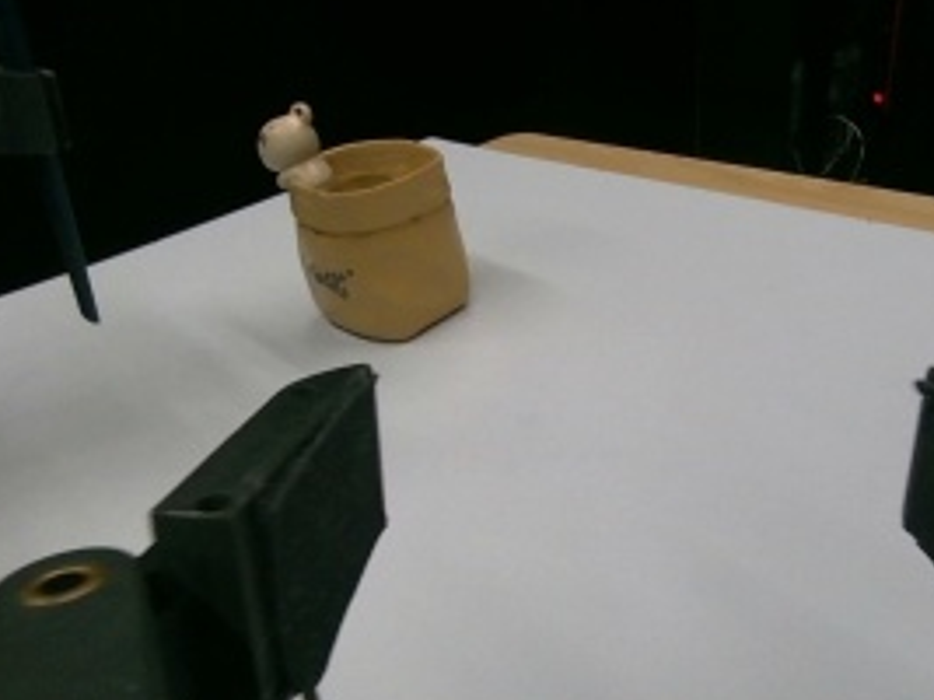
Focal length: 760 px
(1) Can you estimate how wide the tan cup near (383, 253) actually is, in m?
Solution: ~0.076 meters
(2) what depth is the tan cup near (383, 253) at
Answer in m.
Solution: ~0.341 meters
